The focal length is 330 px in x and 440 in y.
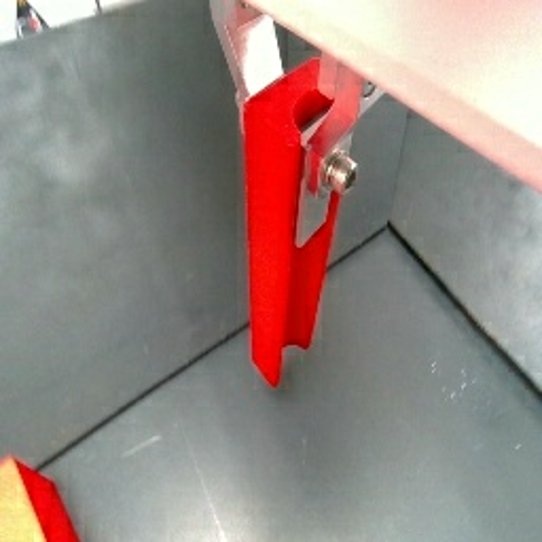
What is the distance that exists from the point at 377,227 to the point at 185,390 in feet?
0.730

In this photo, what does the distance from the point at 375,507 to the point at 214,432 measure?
124mm

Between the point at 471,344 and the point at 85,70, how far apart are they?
34.9 cm

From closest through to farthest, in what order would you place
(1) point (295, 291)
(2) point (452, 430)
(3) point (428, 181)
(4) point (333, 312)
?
(1) point (295, 291), (2) point (452, 430), (4) point (333, 312), (3) point (428, 181)

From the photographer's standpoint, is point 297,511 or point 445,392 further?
point 445,392

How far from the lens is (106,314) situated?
0.816ft

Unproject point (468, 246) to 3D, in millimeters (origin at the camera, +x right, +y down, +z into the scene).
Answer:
(186, -18, 300)

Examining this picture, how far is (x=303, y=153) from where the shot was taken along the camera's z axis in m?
0.129

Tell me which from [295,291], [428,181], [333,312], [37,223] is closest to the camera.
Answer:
[295,291]

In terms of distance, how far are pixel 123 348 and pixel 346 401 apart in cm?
17.8

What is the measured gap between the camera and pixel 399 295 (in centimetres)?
31.5

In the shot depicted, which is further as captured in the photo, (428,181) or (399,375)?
(428,181)

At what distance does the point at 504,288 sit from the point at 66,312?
1.152 ft

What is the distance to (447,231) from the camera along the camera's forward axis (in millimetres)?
312

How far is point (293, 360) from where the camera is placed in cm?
28.5

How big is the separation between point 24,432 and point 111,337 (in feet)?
0.245

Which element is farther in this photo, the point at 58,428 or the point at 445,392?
the point at 445,392

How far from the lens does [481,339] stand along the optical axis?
0.958 ft

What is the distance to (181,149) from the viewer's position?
260mm

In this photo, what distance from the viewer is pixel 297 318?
22.2cm

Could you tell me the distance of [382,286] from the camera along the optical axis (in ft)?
1.049

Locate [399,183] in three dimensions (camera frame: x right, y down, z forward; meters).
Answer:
(0.140, -0.071, 0.345)

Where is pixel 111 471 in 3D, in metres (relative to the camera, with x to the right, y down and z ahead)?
(-0.114, 0.110, 0.244)
